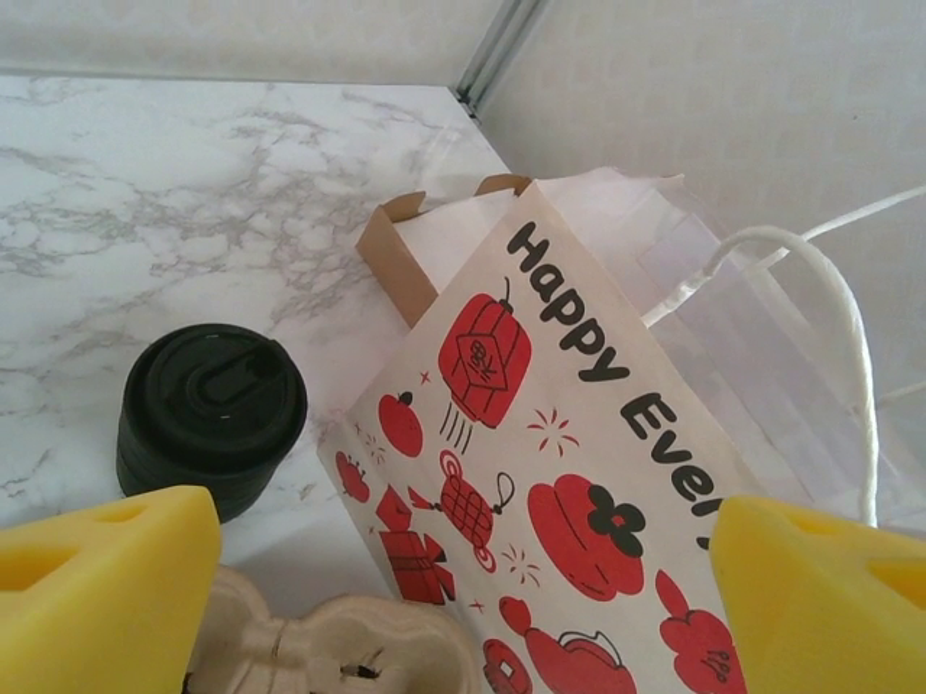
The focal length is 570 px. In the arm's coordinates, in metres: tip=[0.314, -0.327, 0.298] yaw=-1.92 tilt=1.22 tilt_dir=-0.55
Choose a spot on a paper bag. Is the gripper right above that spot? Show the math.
Paper bag: at (536, 476)
Going straight down, the gripper lands at: (233, 672)
Offset right in the picture ≈ 0.089 m
Offset up in the picture ≈ 0.069 m
Picture right, in the arm's axes = (cos(yaw), sin(yaw)) = (cos(-1.92), sin(-1.92)) = (-0.342, -0.940)
Picture up, in the arm's axes = (-sin(yaw), cos(yaw)) = (0.940, -0.342)
Move = offset right × picture right + offset up × picture up = 0.089 × (-0.342, -0.940) + 0.069 × (0.940, -0.342) = (0.034, -0.107) m
Target = tip + move = (0.314, -0.327) + (0.034, -0.107) = (0.348, -0.434) m
Distance to move = √(0.034² + (-0.107)²) = 0.112 m
Lined up (within 0.02 m)? 0.112 ≥ 0.02, so no
